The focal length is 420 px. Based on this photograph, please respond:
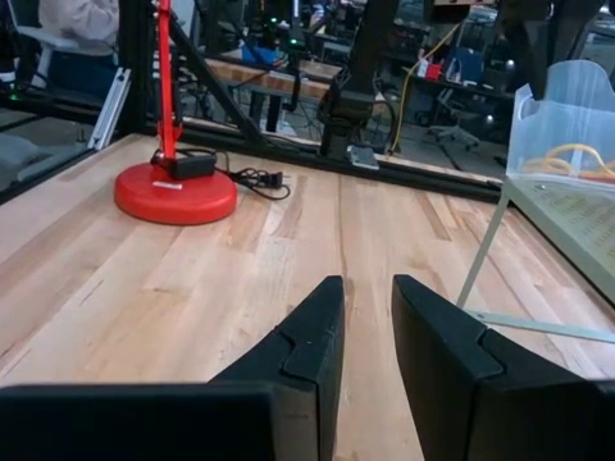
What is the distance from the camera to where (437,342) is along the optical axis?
73mm

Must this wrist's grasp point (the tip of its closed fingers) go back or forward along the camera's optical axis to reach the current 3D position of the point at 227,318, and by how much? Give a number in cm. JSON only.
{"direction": "forward", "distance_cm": 26.3}

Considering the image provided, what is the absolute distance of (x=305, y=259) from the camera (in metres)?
0.477

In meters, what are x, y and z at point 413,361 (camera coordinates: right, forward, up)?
(0.023, 0.088, -0.028)

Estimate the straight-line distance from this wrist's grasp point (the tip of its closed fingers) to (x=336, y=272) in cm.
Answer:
36.0

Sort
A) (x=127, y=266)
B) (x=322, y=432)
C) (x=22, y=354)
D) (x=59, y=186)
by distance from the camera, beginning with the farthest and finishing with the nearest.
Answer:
(x=59, y=186)
(x=127, y=266)
(x=22, y=354)
(x=322, y=432)

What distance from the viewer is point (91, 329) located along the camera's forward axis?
332mm

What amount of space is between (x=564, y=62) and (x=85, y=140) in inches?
27.37

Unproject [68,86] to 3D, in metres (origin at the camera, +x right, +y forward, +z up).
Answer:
(-0.436, 0.791, 0.264)

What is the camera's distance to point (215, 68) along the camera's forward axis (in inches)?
67.67

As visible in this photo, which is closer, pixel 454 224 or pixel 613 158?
pixel 613 158

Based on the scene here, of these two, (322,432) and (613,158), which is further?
(613,158)

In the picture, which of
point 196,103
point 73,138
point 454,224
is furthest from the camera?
point 196,103

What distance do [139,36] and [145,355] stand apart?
559 millimetres

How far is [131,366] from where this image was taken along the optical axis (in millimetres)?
308

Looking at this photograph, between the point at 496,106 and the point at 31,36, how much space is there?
428.8cm

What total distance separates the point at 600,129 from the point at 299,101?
1.565 meters

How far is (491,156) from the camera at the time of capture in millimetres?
4333

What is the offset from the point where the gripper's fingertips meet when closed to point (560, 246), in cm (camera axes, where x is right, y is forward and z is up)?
(15.6, 16.7, 0.7)

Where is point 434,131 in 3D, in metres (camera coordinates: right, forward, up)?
(1.386, 4.433, 1.077)

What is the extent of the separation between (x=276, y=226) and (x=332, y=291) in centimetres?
44.6

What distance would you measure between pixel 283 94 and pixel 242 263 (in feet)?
4.578

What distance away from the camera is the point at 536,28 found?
11.73 inches

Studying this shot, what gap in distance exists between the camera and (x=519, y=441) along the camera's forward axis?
1.89 inches

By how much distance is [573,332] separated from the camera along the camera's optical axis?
43.8 cm

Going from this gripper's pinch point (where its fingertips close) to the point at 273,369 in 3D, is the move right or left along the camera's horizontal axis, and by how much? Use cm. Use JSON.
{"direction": "left", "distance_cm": 2.4}

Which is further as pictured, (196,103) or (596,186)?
(196,103)
